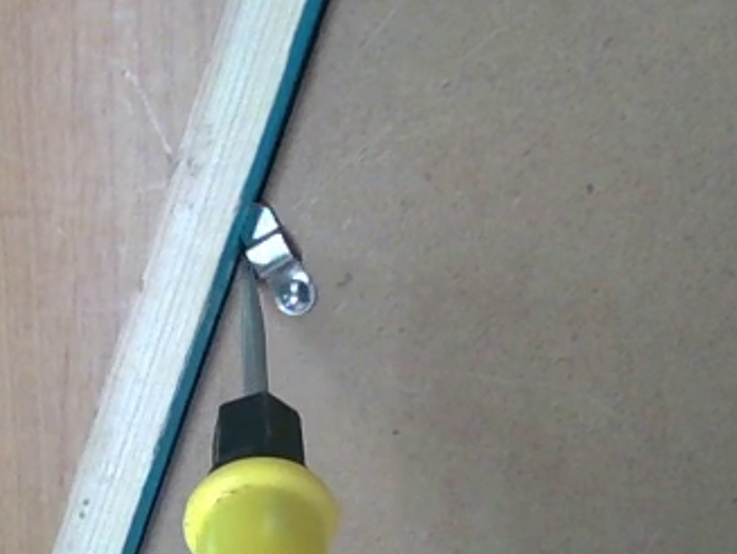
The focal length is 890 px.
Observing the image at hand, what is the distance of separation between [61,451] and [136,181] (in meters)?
0.06

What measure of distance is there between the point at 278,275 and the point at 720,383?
82mm

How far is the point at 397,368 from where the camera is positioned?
17.2 centimetres

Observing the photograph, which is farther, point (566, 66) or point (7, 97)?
point (7, 97)

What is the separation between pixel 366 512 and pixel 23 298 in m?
0.09

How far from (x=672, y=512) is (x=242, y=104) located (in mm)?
108

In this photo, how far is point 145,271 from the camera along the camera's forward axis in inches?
7.03

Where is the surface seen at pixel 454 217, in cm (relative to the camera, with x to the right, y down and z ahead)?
(1.5, -1.1, 16.8)

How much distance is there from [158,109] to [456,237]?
0.217 feet

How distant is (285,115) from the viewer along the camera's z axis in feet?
0.56

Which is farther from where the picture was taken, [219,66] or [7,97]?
[7,97]

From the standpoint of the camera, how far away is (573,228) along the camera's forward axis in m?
0.17

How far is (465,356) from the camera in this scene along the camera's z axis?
0.558 ft

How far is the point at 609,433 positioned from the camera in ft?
0.55

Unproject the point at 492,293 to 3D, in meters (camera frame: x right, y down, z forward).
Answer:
(0.023, 0.003, 0.168)

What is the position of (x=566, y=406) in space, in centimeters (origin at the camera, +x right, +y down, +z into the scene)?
(3.6, 2.4, 16.7)

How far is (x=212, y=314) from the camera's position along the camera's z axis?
0.17 metres

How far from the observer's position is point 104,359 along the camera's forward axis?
18.6 cm

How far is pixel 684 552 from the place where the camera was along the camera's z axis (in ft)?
0.54
